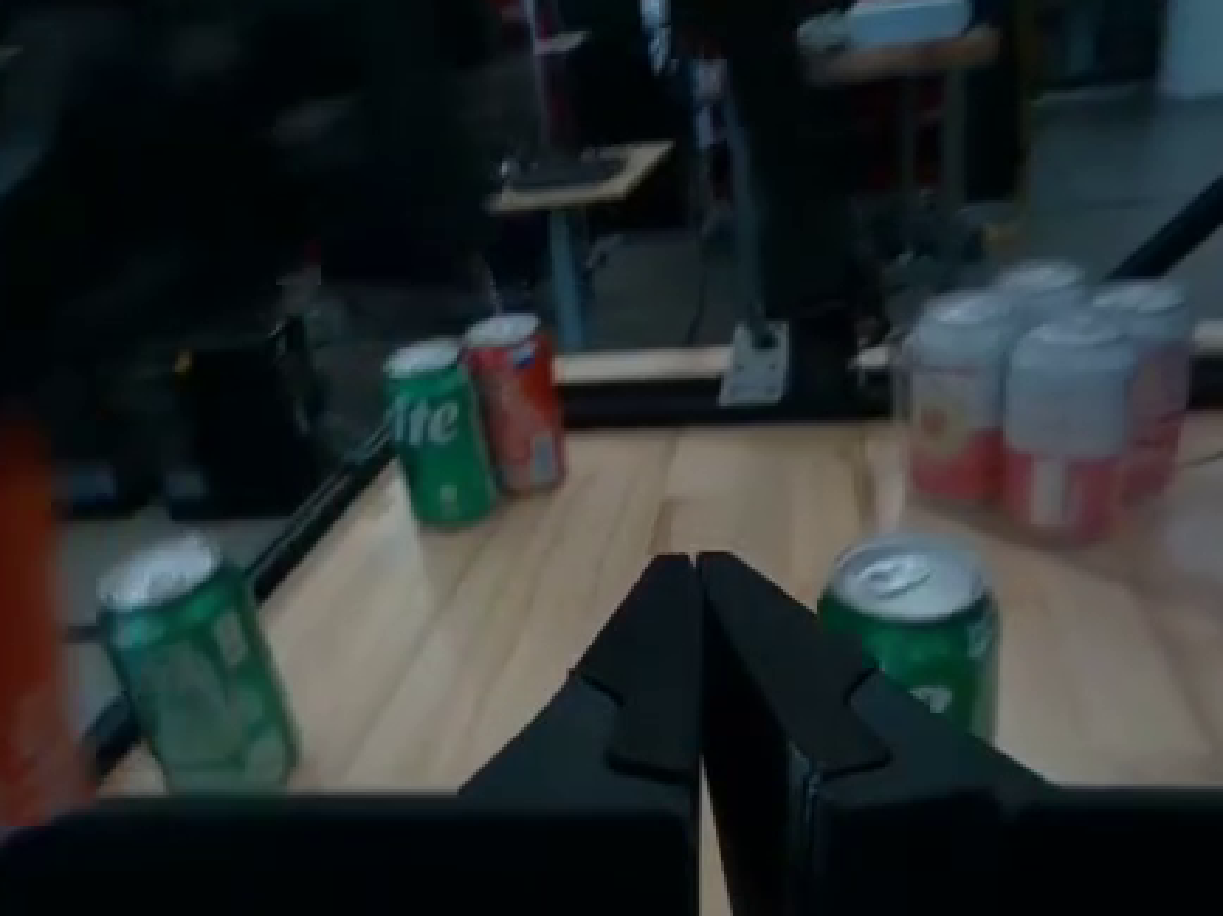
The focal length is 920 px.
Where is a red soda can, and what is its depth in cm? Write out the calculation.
Position in the image: (508, 342)
Edge pixels: (484, 408), (556, 396)
Apparent size = sqrt((556 - 484)^2 + (408 - 396)^2) = 73 px
Actual size ≈ 5.4 cm
Depth = focal length * actual size / apparent size = 920 * 5.4 / 73 = 68.1 cm
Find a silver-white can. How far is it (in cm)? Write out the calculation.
Position in the image: (1072, 376)
Edge pixels: (1055, 536), (1078, 312)
Apparent size = sqrt((1078 - 1055)^2 + (536 - 312)^2) = 225 px
Actual size ≈ 13.0 cm
Depth = focal length * actual size / apparent size = 920 * 13.0 / 225 = 53.2 cm
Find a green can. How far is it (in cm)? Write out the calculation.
Position in the image: (908, 601)
Edge pixels: (848, 551), (997, 667)
Apparent size = sqrt((997 - 848)^2 + (667 - 551)^2) = 189 px
Actual size ≈ 6.4 cm
Depth = focal length * actual size / apparent size = 920 * 6.4 / 189 = 31.2 cm
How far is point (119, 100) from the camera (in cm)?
14.9
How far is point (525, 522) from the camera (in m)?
0.657
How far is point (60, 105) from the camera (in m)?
0.146
